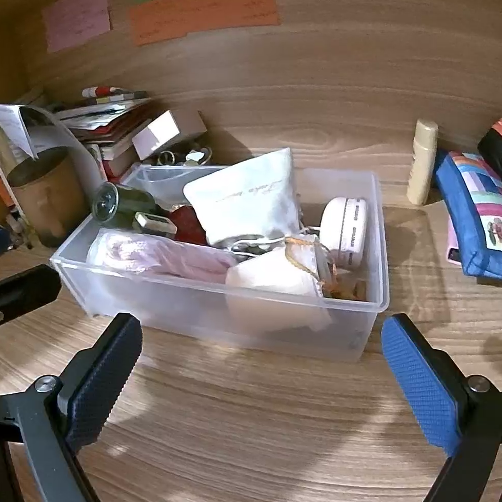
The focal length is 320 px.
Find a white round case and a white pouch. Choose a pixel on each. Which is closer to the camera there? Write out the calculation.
White round case: pixel (347, 225), depth ≈ 24.5 cm
White pouch: pixel (250, 200), depth ≈ 27.1 cm
Comparison: 24.5 < 27.1
Closer: white round case
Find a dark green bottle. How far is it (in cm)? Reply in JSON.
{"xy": [122, 202], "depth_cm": 25.6}
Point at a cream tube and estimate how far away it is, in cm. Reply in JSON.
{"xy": [422, 161], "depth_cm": 31.7}
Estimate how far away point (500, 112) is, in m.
0.290
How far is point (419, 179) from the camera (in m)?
0.333
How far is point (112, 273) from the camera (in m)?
0.206
